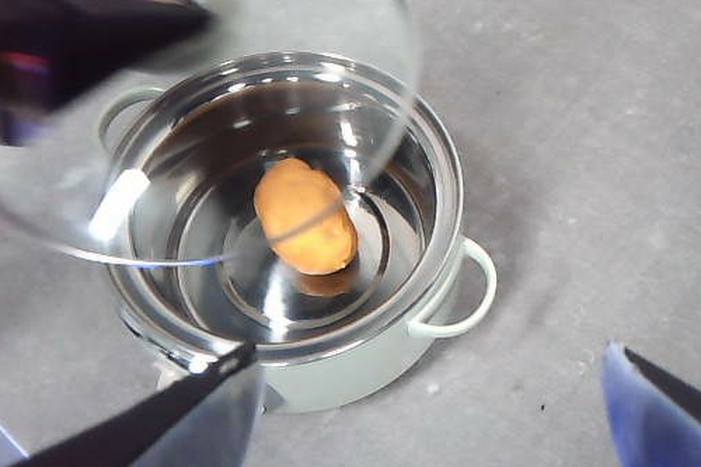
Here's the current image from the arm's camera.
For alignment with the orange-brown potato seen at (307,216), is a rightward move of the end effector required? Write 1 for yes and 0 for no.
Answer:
0
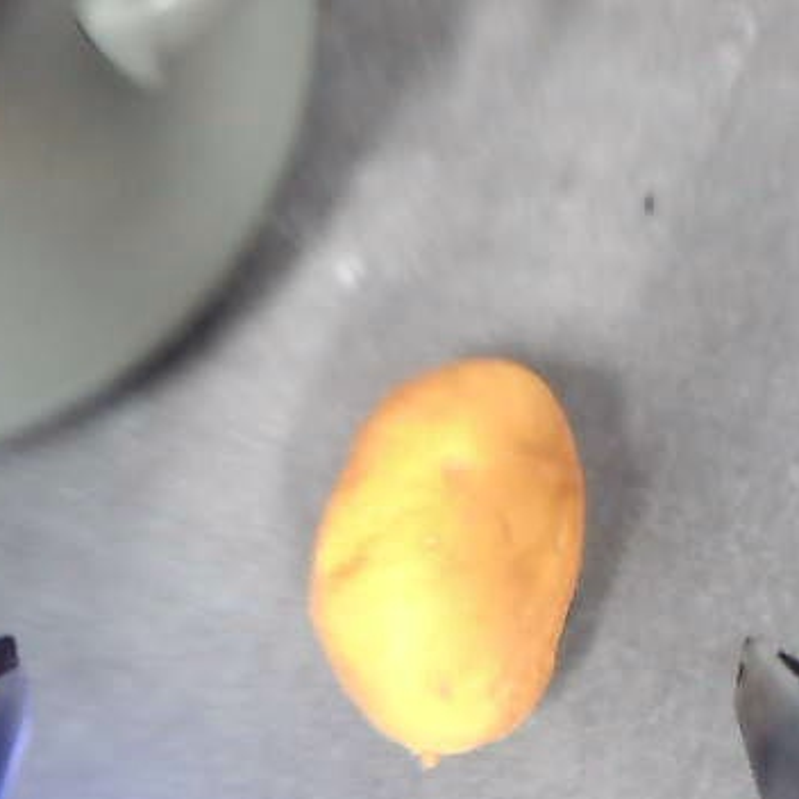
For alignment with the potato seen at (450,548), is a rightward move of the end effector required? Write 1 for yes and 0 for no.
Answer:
1
